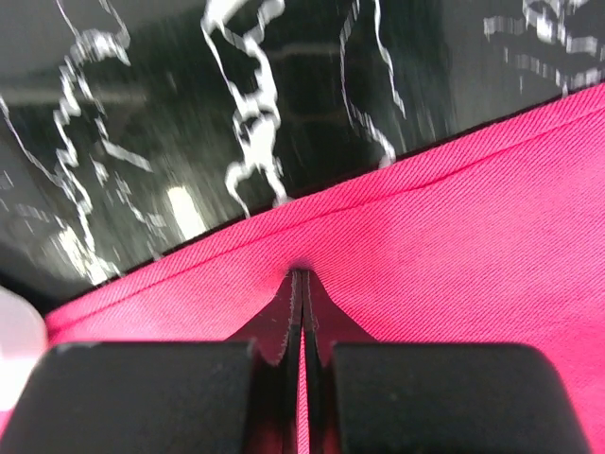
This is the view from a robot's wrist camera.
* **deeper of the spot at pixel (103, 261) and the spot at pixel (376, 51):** The spot at pixel (103, 261)
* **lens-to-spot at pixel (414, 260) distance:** 14.5 cm
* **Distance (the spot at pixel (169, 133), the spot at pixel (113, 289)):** 6.9 cm
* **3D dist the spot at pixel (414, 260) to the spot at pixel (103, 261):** 12.4 cm
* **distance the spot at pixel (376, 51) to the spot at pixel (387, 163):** 3.8 cm
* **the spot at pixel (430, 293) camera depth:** 15.0 cm
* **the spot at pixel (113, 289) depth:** 15.0 cm
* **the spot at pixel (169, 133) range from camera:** 13.1 cm
